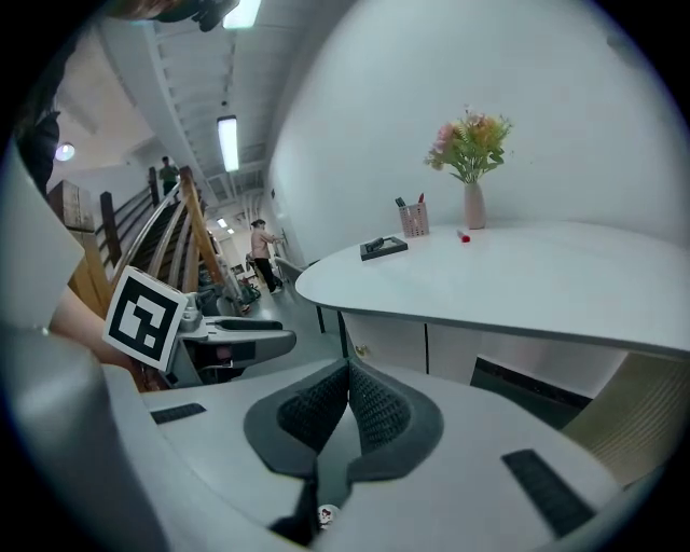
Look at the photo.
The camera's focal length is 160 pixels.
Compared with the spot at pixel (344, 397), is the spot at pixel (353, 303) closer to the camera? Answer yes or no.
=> no
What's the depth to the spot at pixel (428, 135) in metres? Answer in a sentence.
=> The distance from the camera to the spot at pixel (428, 135) is 0.509 meters.
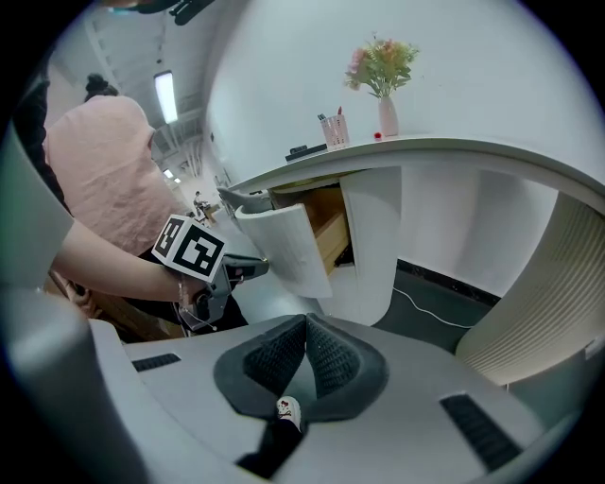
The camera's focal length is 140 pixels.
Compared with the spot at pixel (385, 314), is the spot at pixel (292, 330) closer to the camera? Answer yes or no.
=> yes
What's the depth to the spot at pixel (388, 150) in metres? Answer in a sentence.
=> The distance from the camera to the spot at pixel (388, 150) is 0.104 meters.
